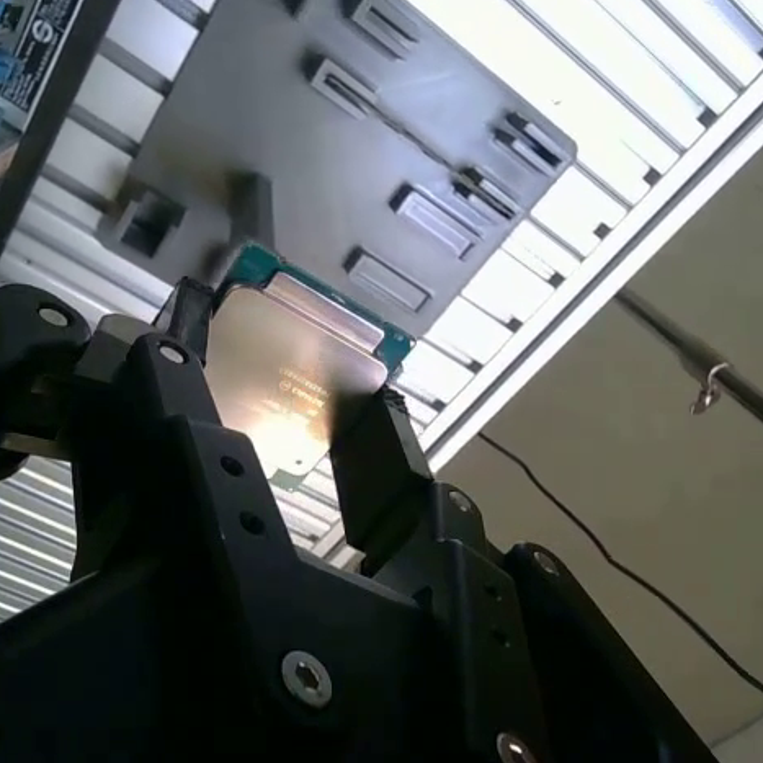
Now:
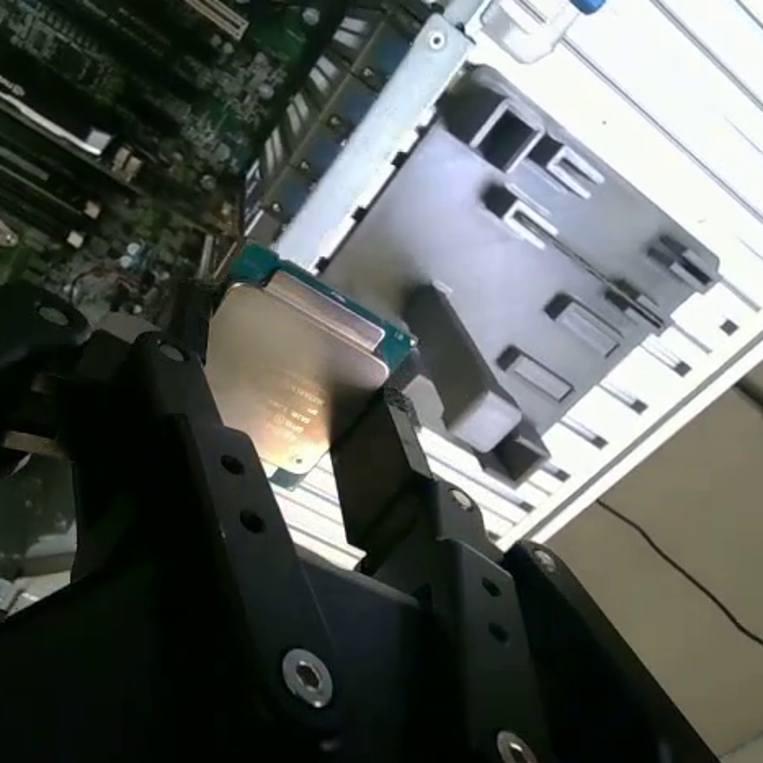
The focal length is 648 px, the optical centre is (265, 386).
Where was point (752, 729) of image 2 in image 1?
[733, 725]
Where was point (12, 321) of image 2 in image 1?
on the gripper
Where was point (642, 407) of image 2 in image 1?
[518, 325]
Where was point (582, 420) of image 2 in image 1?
[453, 341]
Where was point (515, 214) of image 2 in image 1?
[327, 79]
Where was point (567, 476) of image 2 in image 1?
[443, 405]
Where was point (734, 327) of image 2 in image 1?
[607, 230]
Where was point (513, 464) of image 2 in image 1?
hidden
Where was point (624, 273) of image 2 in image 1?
[471, 159]
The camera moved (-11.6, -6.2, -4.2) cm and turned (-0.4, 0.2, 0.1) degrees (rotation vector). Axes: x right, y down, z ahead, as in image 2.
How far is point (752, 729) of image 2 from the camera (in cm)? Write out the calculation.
In image 1: (733, 725)
Lens distortion: small
With the camera's turn undone = (733, 725) rotated by (0.4, -0.2, -0.1) degrees = (728, 718)
Disparity in x = 728 − 752 = -24 px
Pixels from centre = 728 − 265 = 463 px
Depth = (focal length × move right − pixels from centre × move ahead) / disparity = (648 × (-11.6) − 463 × (-4.2)) / (-24) = (-7516.8 − (-1944.6)) / (-24) = -5572.2 / (-24) = 232.2 cm
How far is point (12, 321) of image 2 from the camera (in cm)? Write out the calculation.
In image 1: it moves with the camera, so can't triangulate
Depth ≈ 9.8 cm
